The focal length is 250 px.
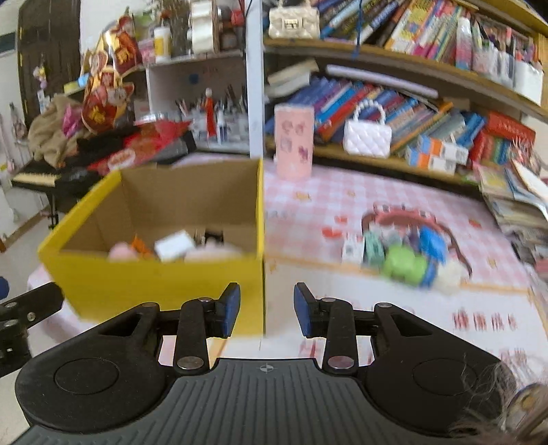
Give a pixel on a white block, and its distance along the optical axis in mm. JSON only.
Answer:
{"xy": [173, 245], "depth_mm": 345}

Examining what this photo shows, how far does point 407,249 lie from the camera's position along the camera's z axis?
12.32 inches

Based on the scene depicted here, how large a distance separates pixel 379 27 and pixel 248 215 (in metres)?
0.603

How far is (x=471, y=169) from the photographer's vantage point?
0.544 m

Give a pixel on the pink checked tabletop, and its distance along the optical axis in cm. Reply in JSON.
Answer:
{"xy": [343, 202], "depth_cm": 49.8}

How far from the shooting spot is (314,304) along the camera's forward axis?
98 mm

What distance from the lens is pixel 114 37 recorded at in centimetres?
59.2

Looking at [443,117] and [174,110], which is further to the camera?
[174,110]

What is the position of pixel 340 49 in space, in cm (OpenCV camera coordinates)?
(18.7, -44.1, 50.2)

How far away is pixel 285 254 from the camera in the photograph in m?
0.372

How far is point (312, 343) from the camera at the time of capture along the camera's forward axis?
25.2 centimetres

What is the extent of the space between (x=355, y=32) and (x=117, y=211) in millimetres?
676

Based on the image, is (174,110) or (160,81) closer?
(160,81)

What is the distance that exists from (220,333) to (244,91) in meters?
0.902

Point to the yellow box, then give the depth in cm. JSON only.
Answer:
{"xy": [154, 284], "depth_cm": 20.5}

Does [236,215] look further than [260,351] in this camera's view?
Yes

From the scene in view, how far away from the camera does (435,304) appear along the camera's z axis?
0.916 ft

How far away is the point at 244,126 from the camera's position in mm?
822

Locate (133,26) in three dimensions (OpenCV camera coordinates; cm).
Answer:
(-49.2, -75.2, 63.6)

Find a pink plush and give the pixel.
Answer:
(120,252)

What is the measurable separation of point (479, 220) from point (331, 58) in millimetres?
567
